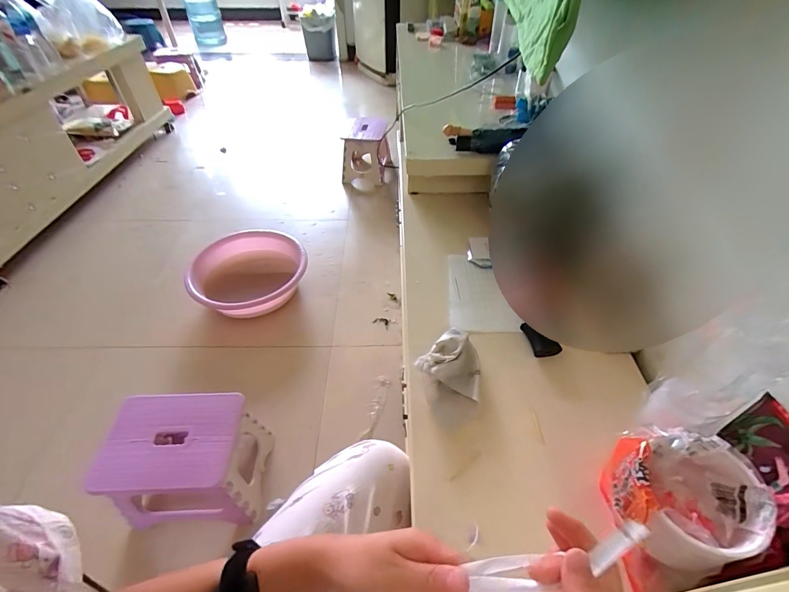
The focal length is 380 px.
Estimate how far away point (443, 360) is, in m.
0.614
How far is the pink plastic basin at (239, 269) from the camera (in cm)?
115.7
